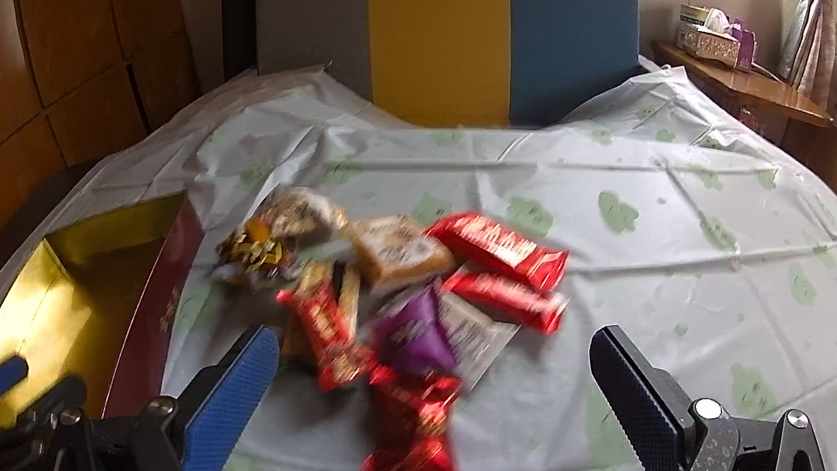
[INFO] max dimension of the red packet at (471, 235): 111 mm
[INFO] depth reading for the white packet at (474, 337): 232 mm
[INFO] the purple snack packet at (410, 339) observed depth: 208 mm
